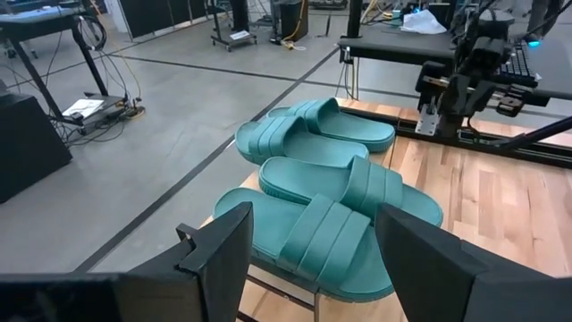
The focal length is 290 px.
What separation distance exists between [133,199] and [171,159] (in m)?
0.466

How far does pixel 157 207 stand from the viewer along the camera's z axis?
1906 millimetres

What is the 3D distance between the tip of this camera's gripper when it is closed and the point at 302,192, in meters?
0.300

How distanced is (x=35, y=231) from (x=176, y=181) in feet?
2.904

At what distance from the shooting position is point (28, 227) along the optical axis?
71.88 inches

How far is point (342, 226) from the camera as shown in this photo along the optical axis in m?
0.333

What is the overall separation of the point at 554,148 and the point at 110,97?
11.642 ft

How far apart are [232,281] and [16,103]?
2.698 meters

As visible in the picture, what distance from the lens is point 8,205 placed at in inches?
78.86

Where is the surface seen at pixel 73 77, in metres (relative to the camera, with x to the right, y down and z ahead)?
(-2.746, -1.112, 3.662)

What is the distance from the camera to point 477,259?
2.50 inches

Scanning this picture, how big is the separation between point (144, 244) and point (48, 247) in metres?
0.582

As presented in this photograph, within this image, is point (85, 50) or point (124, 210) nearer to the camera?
point (124, 210)

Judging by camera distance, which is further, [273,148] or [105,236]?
[105,236]

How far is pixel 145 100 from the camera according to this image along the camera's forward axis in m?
3.242

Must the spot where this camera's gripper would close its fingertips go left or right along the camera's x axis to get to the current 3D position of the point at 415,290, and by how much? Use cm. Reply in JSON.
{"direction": "right", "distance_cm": 2.5}

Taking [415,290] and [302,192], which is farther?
[302,192]

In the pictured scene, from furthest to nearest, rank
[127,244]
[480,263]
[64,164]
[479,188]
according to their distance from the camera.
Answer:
[64,164] > [127,244] > [479,188] > [480,263]

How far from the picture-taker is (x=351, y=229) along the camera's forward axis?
332 mm

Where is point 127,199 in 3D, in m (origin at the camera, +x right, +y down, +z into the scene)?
(-1.109, 0.244, 1.980)

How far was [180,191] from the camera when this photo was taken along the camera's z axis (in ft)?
6.612

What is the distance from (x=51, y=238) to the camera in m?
1.748

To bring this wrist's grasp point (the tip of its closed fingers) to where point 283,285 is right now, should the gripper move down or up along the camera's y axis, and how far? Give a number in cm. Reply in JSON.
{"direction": "down", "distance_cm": 12.4}

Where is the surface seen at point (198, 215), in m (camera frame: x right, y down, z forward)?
(-0.569, 0.321, 1.834)

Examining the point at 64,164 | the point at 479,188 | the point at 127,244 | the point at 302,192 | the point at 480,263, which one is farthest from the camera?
the point at 64,164

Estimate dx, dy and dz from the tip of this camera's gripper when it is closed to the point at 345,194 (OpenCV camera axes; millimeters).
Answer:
(64, 20, 269)

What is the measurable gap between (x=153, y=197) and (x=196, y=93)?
1706mm
